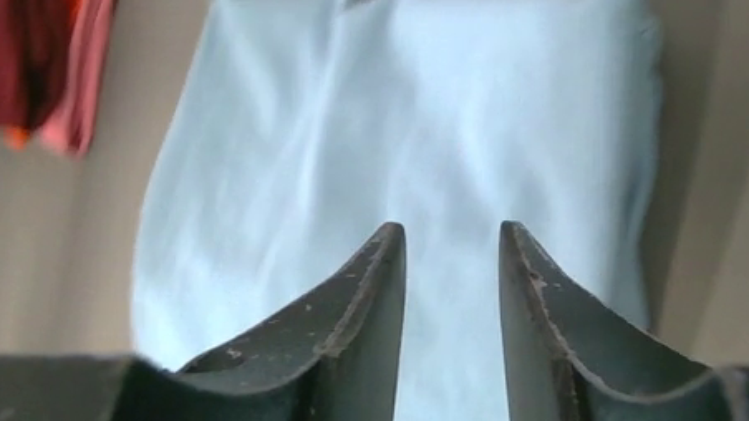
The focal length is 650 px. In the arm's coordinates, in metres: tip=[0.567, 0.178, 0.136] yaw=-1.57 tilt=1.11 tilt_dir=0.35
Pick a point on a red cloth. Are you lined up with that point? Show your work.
Red cloth: at (0, 5)
Going straight down, the gripper lands at: (591, 234)
Gap right in the image ≈ -0.410 m
Gap up in the image ≈ 0.151 m
Image right, in the arm's axes = (cos(yaw), sin(yaw)) = (cos(-1.57), sin(-1.57)) = (0.001, -1.000)
Image up, in the arm's axes = (-sin(yaw), cos(yaw)) = (1.000, 0.001)
Move = gap right × image right + gap up × image up = -0.410 × (0.001, -1.000) + 0.151 × (1.000, 0.001) = (0.151, 0.410) m
Target = tip + move = (0.567, 0.178) + (0.151, 0.410) = (0.718, 0.588) m
Length of the move = √(0.151² + 0.410²) = 0.437 m
Lined up (within 0.02 m)? 0.437 ≥ 0.02, so no
